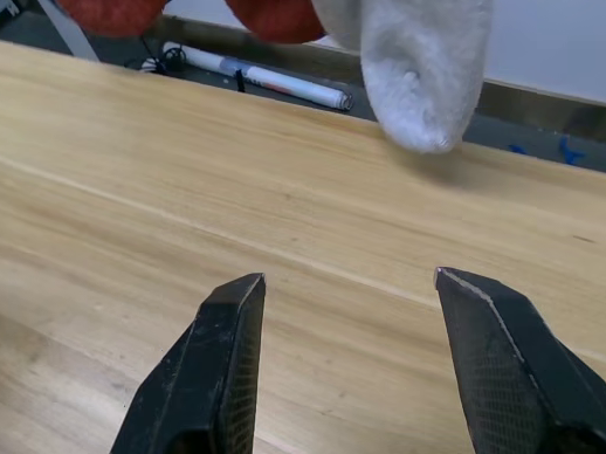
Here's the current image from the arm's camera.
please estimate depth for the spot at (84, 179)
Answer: 13.4 in
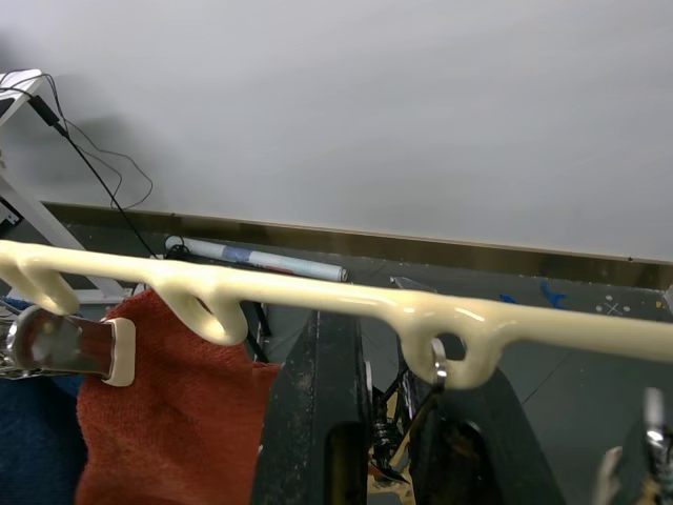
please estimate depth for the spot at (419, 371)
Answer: 2.7 in
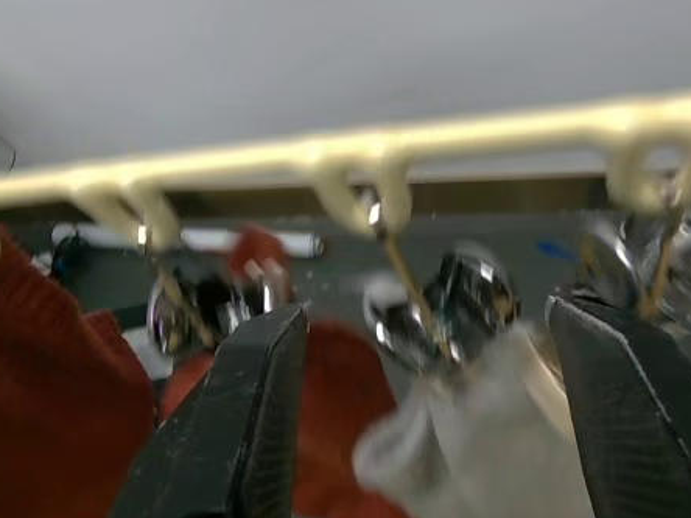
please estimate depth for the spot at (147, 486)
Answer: 2.5 in
